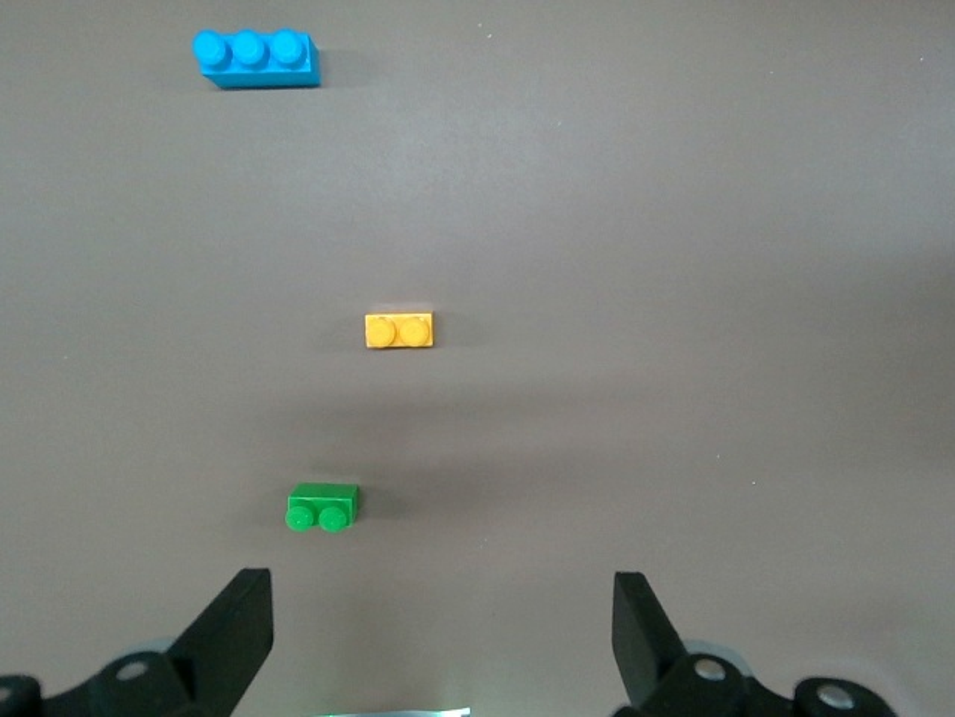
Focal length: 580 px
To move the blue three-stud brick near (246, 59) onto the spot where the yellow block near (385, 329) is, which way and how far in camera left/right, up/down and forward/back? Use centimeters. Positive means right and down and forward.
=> [11.1, 22.7, 4.9]
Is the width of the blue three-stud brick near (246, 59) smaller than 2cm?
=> No
